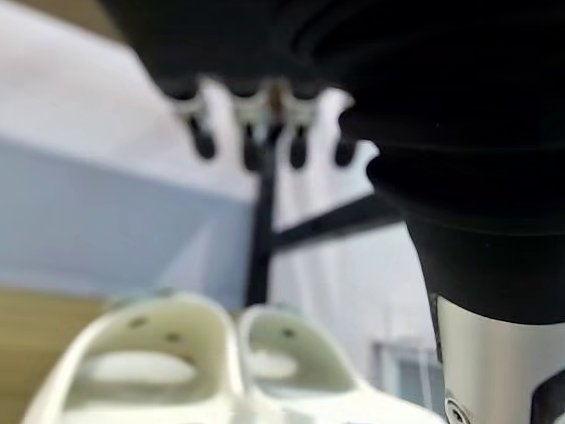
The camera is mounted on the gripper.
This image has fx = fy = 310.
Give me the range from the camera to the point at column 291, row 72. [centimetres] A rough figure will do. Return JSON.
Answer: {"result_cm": 9}
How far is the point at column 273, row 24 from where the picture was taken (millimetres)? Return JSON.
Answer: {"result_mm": 71}
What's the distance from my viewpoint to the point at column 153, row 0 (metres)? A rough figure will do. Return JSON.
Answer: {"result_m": 0.07}
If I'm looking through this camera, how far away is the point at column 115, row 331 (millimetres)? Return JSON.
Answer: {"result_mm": 172}
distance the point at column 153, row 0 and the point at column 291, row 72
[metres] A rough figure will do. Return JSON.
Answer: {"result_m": 0.04}
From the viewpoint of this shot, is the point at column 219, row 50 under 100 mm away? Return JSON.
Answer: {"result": true}
